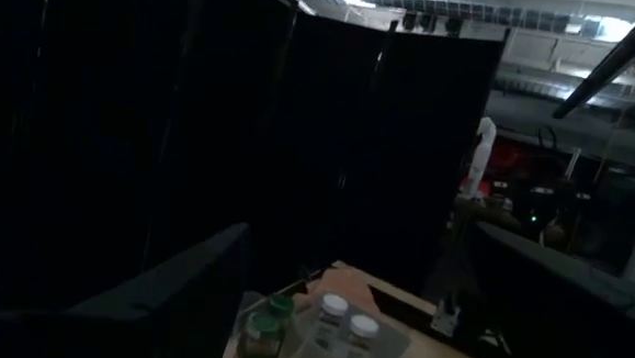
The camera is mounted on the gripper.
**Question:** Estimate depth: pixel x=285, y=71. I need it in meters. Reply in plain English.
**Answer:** The depth of pixel x=285, y=71 is 1.99 m.

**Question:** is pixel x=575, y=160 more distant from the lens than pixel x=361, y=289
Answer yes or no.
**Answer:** Yes.

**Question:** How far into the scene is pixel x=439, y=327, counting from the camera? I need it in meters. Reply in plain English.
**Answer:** The distance from the camera to pixel x=439, y=327 comes out to 0.81 m.

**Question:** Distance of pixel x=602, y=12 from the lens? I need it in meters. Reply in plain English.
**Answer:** Measured from the camera, pixel x=602, y=12 is 2.93 m away.

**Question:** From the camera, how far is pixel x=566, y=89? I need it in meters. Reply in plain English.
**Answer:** Relative to the camera, pixel x=566, y=89 sits at a depth of 4.05 m.

